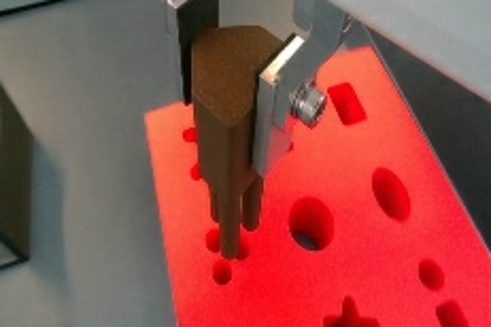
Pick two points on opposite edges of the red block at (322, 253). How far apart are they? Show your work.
Real span ≈ 23.0 cm
Opposite edges: (170, 278), (474, 229)
Span in pixels = √((474 − 170)² + (278 − 229)²) = 308 px
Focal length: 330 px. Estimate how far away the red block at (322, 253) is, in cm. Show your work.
Depth = focal length × real span ÷ span in pixels = 330 × 23.0 ÷ 308 = 24.6 cm
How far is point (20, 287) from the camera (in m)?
0.30
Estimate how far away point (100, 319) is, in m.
0.28
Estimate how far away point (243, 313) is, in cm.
23.1
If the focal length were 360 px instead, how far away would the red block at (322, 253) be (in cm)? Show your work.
Depth = focal length × real span ÷ span in pixels = 360 × 23.0 ÷ 308 = 26.9 cm
